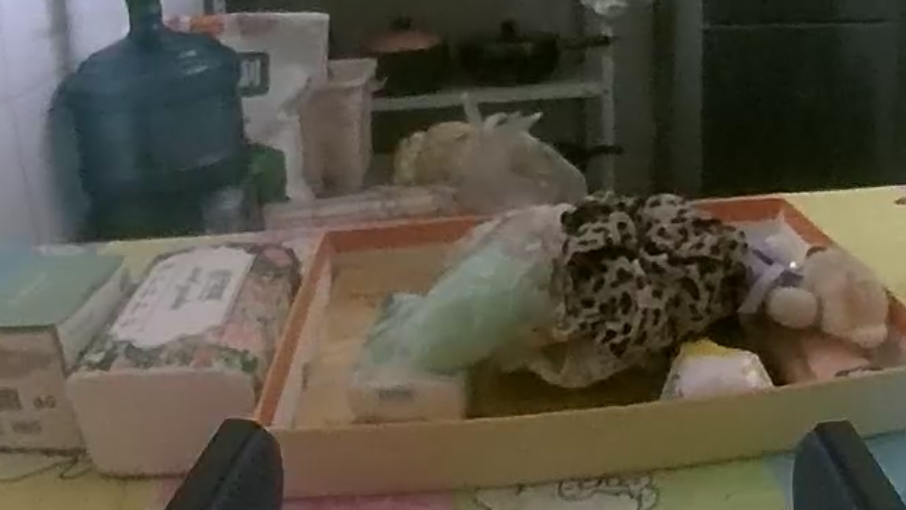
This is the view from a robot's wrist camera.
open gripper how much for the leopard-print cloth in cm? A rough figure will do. 8 centimeters
